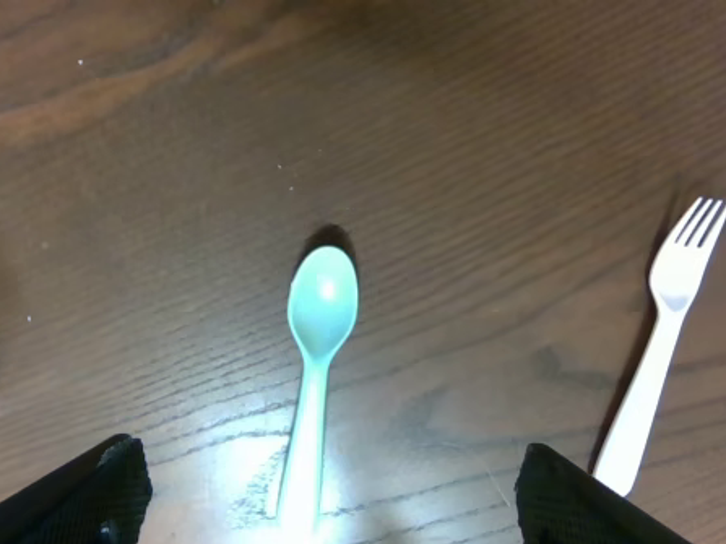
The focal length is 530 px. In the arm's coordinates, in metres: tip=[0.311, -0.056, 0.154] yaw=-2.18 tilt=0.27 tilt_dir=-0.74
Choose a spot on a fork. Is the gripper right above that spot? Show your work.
Fork: pixel (681, 260)
Spot straight below the gripper: (314, 311)
Offset right in the image ≈ 0.175 m
Offset up in the image ≈ 0.025 m
Image right, in the arm's axes = (cos(yaw), sin(yaw)) = (cos(-2.18), sin(-2.18)) = (-0.572, -0.820)
Image up, in the arm's axes = (-sin(yaw), cos(yaw)) = (0.820, -0.572)
Move = offset right × image right + offset up × image up = 0.175 × (-0.572, -0.820) + 0.025 × (0.820, -0.572) = (-0.080, -0.158) m
Goal = tip + move = (0.311, -0.056) + (-0.080, -0.158) = (0.231, -0.214) m
Distance to move = √((-0.080)² + (-0.158)²) = 0.177 m
Lined up (within 0.02 m)? 0.177 ≥ 0.02, so no
